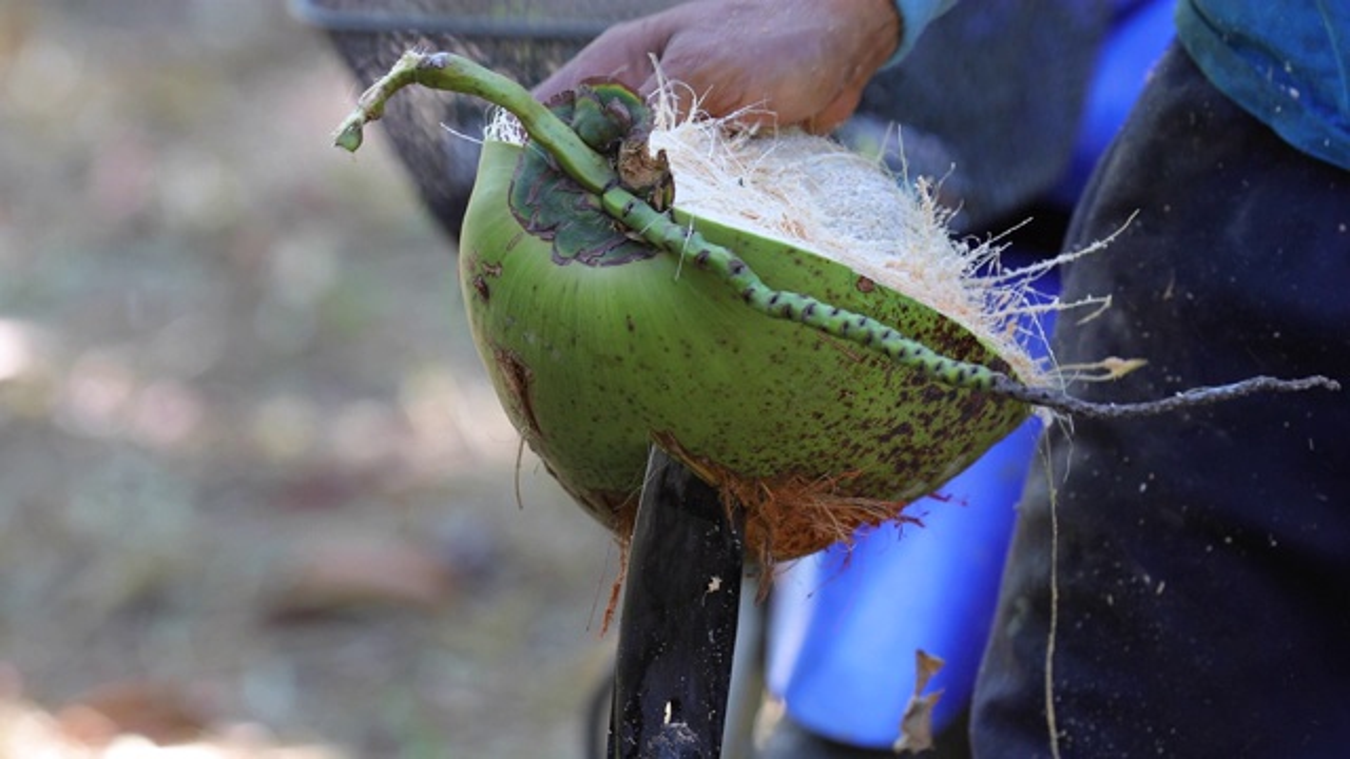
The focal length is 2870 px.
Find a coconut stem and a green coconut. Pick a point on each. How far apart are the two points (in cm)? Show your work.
Coconut stem: at (730, 262), depth ≈ 104.4 cm
Green coconut: at (726, 315), depth ≈ 106.6 cm
Offset across the image ≈ 1.9 cm
Depth offset = 106.6 - 104.4 = 2.2 cm
Distance = √(offset across the image² + depth offset²) = √(1.9² + 2.2²) = 2.9 cm
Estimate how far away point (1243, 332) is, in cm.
131.3
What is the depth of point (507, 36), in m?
1.506
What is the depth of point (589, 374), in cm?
109.3
